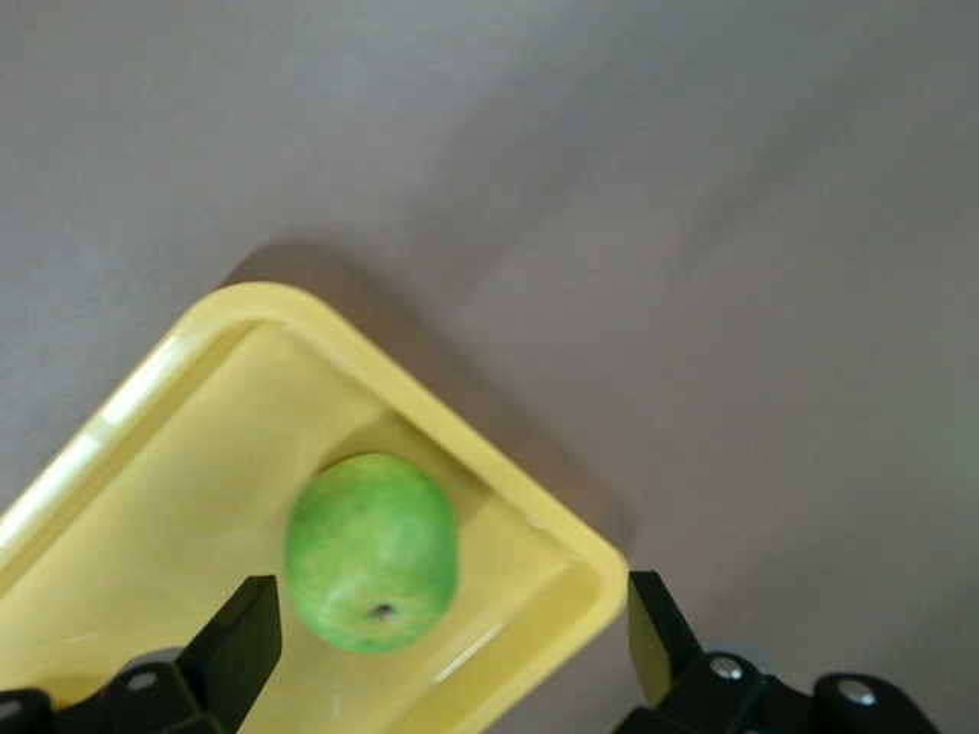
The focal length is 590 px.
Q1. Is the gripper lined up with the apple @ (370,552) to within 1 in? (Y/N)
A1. N

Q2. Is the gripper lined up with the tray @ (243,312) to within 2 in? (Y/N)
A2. N

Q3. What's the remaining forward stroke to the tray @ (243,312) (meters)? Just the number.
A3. 0.070

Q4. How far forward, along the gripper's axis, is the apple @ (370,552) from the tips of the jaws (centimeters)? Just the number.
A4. 6.8

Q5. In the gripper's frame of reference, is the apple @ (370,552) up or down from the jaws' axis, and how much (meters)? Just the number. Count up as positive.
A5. -0.021

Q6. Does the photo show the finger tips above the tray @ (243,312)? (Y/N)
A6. N

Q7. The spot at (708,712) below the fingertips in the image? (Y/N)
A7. Y

